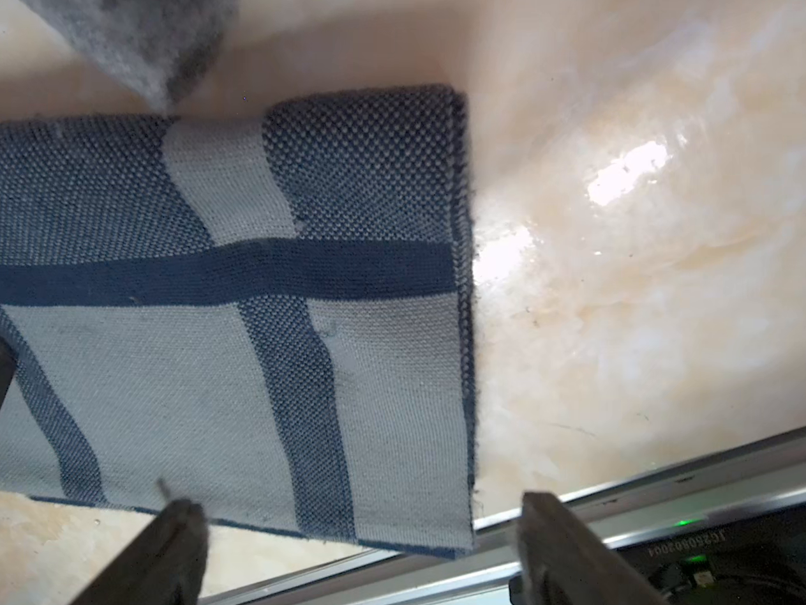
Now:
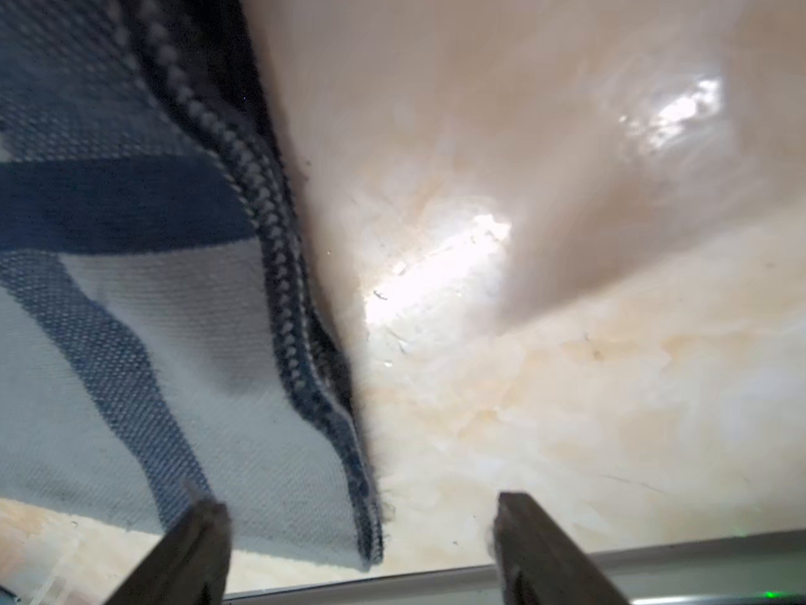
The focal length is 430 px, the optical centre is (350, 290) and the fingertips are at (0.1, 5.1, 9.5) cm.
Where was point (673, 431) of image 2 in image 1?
[592, 381]
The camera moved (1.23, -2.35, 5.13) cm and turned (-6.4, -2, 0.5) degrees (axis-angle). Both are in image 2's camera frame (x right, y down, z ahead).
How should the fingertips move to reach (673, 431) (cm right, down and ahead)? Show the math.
Same point in image 1: (592, 381)
Lens distortion: small
Corrected for the turn = (592, 381) rotated by (6.4, 2, -0.5) degrees = (608, 331)
Parallax in y = 331 - 431 = -100 px
Pixels from centre = 331 - 290 = 41 px
Depth = (focal length * move down - pixels from centre * move ahead) / parallax = (430 * (-2.35) - 41 * 5.13) / (-100) = (-1010.5 - 210.33) / (-100) = -1220.83 / (-100) = 12.2 cm
Right of the camera ≈ 9.2 cm
Down from the camera ≈ 3.7 cm
Offset = (right, down, depth) - fingertips = (9.2, 3.7, 12.2) - (0.1, 5.1, 9.5) = (9.1, -1.4, 2.7) cm
Between the fingers? no
